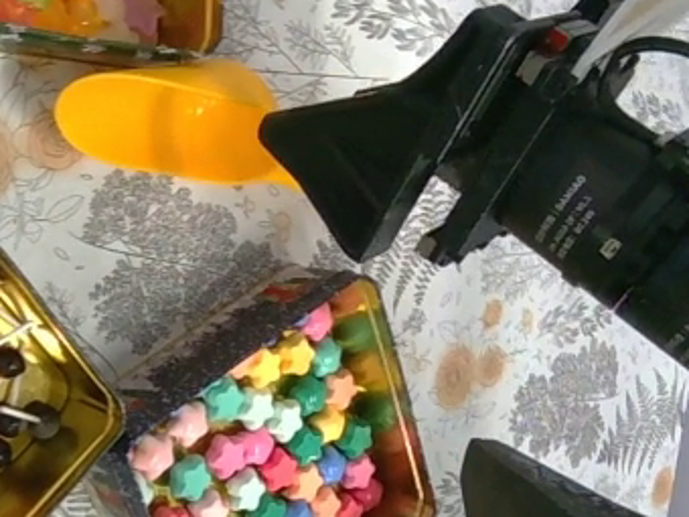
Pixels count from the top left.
How much farther away does the point at (x=219, y=347) sit than the point at (x=627, y=74)?
(A) 10.8 centimetres (B) 6.5 centimetres
B
From the camera, how far is the point at (x=118, y=175)?
(A) 122.3 centimetres (B) 212.4 centimetres (C) 70.4 centimetres (D) 40.5 centimetres
D
How much extra distance from the camera does the point at (x=649, y=67) have compared with the point at (x=513, y=45)?
(A) 46.4 centimetres (B) 91.3 centimetres
A
Given the point at (x=412, y=278) and the point at (x=82, y=167), return the one closer to the camera.
(A) the point at (x=82, y=167) (B) the point at (x=412, y=278)
A
